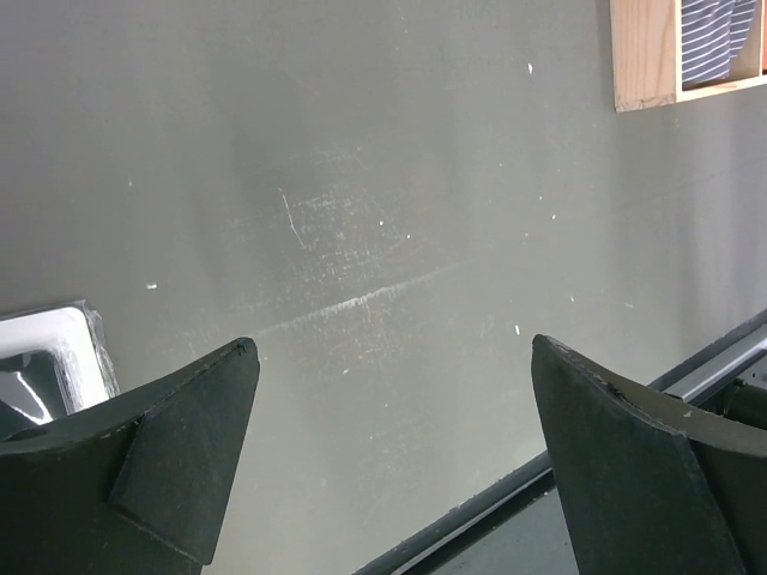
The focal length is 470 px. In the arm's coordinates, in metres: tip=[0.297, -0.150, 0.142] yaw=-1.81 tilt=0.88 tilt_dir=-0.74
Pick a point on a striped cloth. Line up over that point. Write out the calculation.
Striped cloth: pixel (714, 24)
Spot straight below the gripper: (280, 298)
Offset right in the picture ≈ 0.299 m
Offset up in the picture ≈ 0.178 m
Picture right, in the arm's axes = (cos(yaw), sin(yaw)) = (cos(-1.81), sin(-1.81)) = (-0.237, -0.972)
Picture up, in the arm's axes = (-sin(yaw), cos(yaw)) = (0.972, -0.237)
Move = offset right × picture right + offset up × picture up = 0.299 × (-0.237, -0.972) + 0.178 × (0.972, -0.237) = (0.102, -0.333) m
New position = tip + move = (0.297, -0.150) + (0.102, -0.333) = (0.399, -0.483) m
Distance to move = √(0.102² + (-0.333)²) = 0.348 m
Lined up before the move (within 0.02 m)? 0.348 ≥ 0.02, so no
